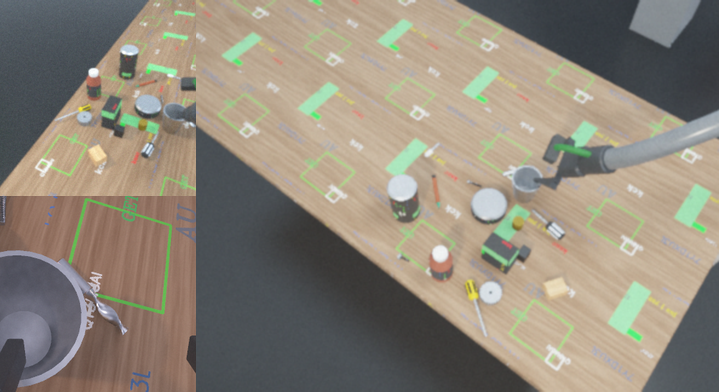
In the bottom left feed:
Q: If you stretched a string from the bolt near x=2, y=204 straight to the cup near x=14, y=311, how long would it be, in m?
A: 0.10 m
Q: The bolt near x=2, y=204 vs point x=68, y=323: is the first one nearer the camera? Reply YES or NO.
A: NO
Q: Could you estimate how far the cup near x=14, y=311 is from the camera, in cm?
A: 19 cm
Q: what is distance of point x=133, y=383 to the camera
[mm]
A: 199 mm
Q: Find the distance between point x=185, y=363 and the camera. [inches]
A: 9 in
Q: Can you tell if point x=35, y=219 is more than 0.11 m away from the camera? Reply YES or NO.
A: YES
